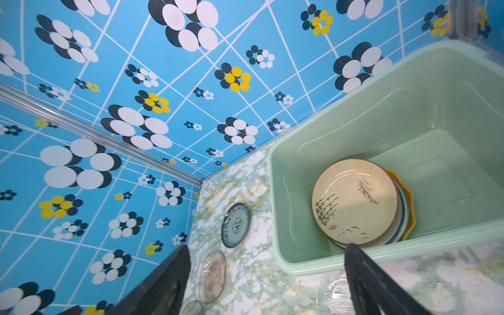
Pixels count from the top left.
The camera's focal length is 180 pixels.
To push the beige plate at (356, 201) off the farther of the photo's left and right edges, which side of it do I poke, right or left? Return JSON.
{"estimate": "right"}
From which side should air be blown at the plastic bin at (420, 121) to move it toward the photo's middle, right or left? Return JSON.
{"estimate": "right"}
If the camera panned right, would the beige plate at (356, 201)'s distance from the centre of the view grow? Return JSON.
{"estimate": "no"}
